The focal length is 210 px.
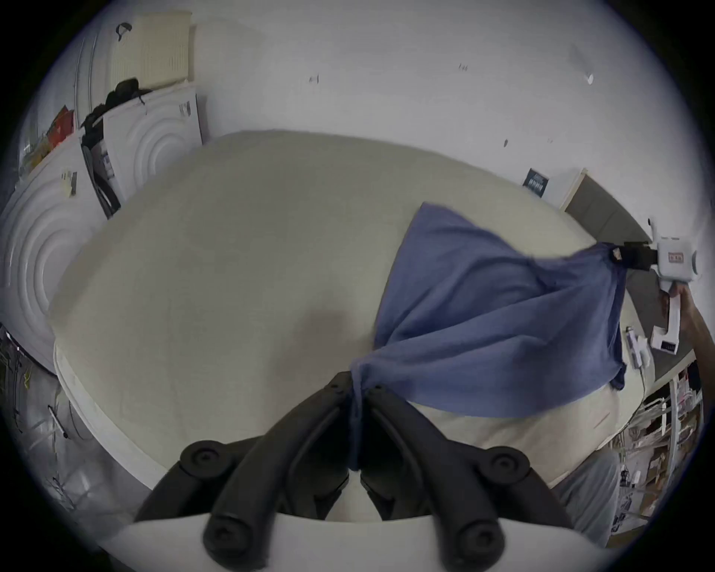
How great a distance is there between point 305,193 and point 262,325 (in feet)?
1.15

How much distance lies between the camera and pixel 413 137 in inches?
32.08

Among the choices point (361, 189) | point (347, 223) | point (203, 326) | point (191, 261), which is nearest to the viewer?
point (203, 326)

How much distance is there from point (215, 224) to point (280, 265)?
200mm

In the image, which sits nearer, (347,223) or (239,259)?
(239,259)

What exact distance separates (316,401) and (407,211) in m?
0.46

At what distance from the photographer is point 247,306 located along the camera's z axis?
0.835 ft

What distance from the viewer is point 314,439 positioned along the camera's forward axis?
61 mm

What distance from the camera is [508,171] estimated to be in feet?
2.76

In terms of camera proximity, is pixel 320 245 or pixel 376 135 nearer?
pixel 320 245

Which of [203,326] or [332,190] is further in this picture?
[332,190]

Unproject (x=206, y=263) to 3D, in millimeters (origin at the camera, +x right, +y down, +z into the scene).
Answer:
(-251, -38, 291)

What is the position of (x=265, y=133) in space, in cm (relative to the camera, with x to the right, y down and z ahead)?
(-46.7, -77.4, 81.3)

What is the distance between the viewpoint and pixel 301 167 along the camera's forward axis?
0.59 metres

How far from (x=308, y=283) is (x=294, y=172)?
1.466 feet

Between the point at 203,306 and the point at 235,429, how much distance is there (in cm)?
17.1

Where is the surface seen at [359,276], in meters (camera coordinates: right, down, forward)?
(0.002, -0.015, 0.309)

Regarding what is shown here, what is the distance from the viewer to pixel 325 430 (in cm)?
6.8

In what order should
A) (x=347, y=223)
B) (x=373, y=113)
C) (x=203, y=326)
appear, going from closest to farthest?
(x=203, y=326), (x=347, y=223), (x=373, y=113)

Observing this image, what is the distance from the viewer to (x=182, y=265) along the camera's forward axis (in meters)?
0.28

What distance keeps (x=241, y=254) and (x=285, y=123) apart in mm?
901

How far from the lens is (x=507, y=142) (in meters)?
0.73

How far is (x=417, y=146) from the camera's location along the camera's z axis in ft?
2.78
